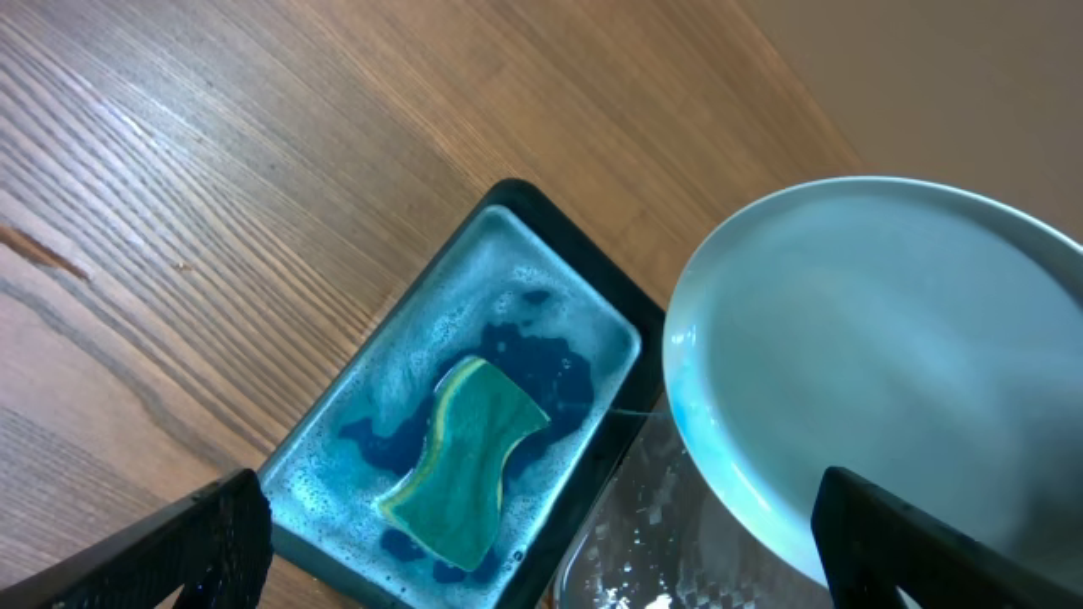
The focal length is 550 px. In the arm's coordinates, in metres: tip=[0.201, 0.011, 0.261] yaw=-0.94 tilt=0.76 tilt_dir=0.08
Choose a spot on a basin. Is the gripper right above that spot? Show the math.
Basin: pixel (366, 389)
Where the gripper would land: (342, 424)
Gap right in the picture ≈ 0.013 m
Gap up in the picture ≈ 0.021 m
Picture right, in the arm's axes = (cos(yaw), sin(yaw)) = (cos(-0.94), sin(-0.94)) = (0.590, -0.808)
Picture up, in the arm's axes = (-sin(yaw), cos(yaw)) = (0.808, 0.590)
Move = gap right * picture right + gap up * picture up = 0.013 * (0.590, -0.808) + 0.021 * (0.808, 0.590) = (0.025, 0.002) m
Goal = tip + move = (0.201, 0.011) + (0.025, 0.002) = (0.226, 0.013) m
Distance to move = sqrt(0.025^2 + 0.002^2) = 0.025 m
Lined up (within 0.02 m)? 0.025 >= 0.02, so no
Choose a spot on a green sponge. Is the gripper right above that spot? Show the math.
Green sponge: pixel (461, 466)
Where the gripper would land: (342, 424)
Gap right in the picture ≈ 0.077 m
Gap up in the picture ≈ -0.028 m
Picture right, in the arm's axes = (cos(yaw), sin(yaw)) = (cos(-0.94), sin(-0.94)) = (0.590, -0.808)
Picture up, in the arm's axes = (-sin(yaw), cos(yaw)) = (0.808, 0.590)
Move = gap right * picture right + gap up * picture up = 0.077 * (0.590, -0.808) + (-0.028) * (0.808, 0.590) = (0.023, -0.079) m
Goal = tip + move = (0.201, 0.011) + (0.023, -0.079) = (0.224, -0.068) m
Distance to move = sqrt(0.023^2 + (-0.079)^2) = 0.082 m
Lined up (within 0.02 m)? 0.082 >= 0.02, so no
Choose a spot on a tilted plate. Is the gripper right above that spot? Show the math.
Tilted plate: pixel (916, 373)
Where the gripper would land: (342, 424)
Gap right in the picture ≈ 0.182 m
Gap up in the picture ≈ 0.028 m
Picture right, in the arm's axes = (cos(yaw), sin(yaw)) = (cos(-0.94), sin(-0.94)) = (0.590, -0.808)
Picture up, in the arm's axes = (-sin(yaw), cos(yaw)) = (0.808, 0.590)
Move = gap right * picture right + gap up * picture up = 0.182 * (0.590, -0.808) + 0.028 * (0.808, 0.590) = (0.130, -0.131) m
Goal = tip + move = (0.201, 0.011) + (0.130, -0.131) = (0.331, -0.120) m
Distance to move = sqrt(0.130^2 + (-0.131)^2) = 0.185 m
Lined up (within 0.02 m)? 0.185 >= 0.02, so no
